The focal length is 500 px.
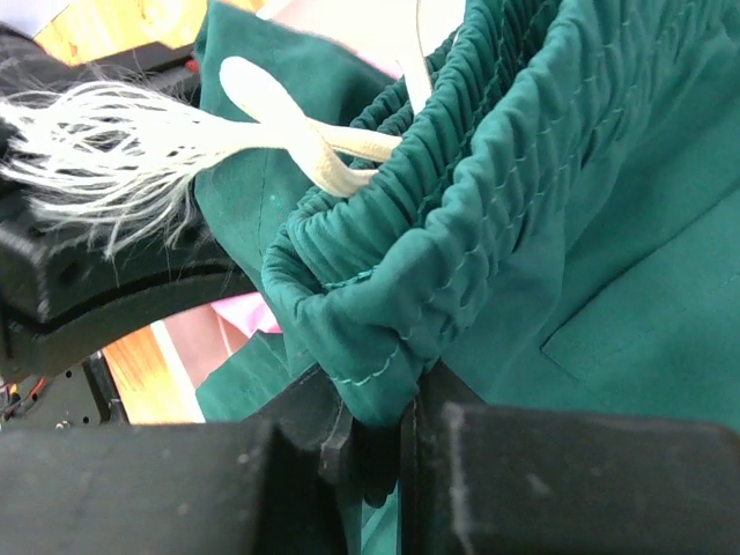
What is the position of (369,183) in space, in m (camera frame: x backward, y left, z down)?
(-0.101, 0.000, -0.019)

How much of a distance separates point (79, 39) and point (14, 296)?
428 mm

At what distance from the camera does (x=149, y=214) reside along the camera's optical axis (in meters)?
0.12

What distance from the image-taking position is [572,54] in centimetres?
10.0

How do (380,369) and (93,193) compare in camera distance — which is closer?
(380,369)

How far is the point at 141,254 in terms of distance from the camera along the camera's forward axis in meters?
0.13

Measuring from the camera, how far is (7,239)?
104mm

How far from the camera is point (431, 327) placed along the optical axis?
0.09m

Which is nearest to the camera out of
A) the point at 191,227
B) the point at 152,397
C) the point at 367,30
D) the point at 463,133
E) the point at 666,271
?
the point at 463,133

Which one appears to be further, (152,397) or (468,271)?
(152,397)

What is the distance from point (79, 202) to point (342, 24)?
0.872ft

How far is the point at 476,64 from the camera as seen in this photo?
11.3 cm

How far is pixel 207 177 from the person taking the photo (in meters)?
0.13

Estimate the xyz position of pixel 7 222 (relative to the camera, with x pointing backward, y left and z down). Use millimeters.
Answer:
(-105, 77, -12)

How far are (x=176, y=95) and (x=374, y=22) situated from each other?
21.8cm

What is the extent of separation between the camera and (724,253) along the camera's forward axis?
0.18 meters

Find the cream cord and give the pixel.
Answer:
(282,110)
